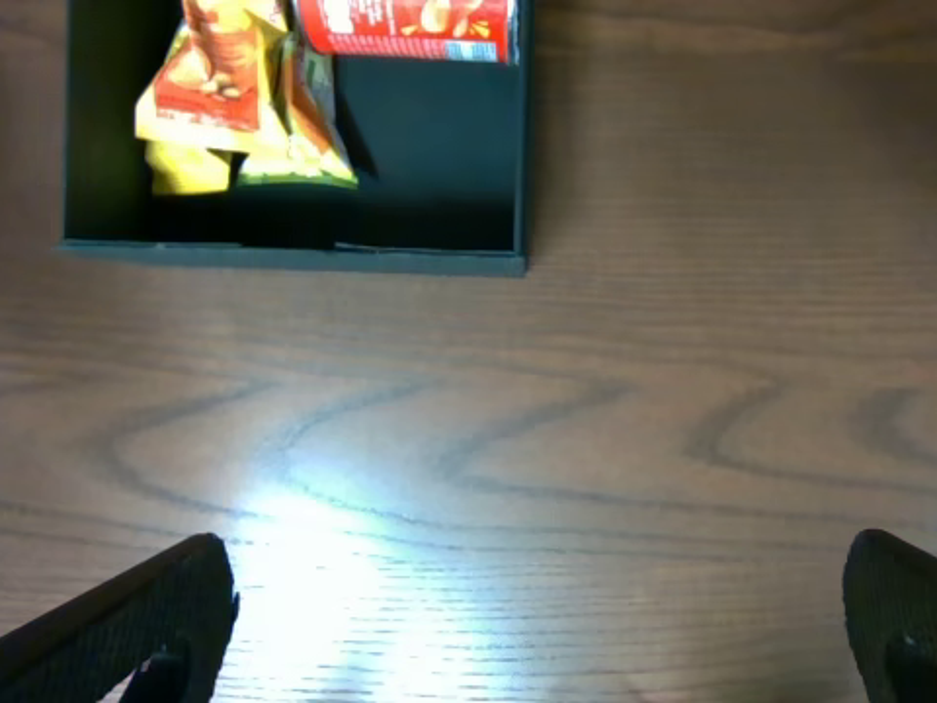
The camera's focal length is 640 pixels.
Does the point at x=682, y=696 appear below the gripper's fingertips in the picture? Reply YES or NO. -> YES
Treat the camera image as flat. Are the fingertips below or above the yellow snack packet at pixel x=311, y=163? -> below
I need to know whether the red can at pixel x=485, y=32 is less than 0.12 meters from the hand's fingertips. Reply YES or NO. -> NO
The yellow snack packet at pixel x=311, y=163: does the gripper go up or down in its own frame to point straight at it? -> up
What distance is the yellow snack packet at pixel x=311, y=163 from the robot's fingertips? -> 27.3 centimeters
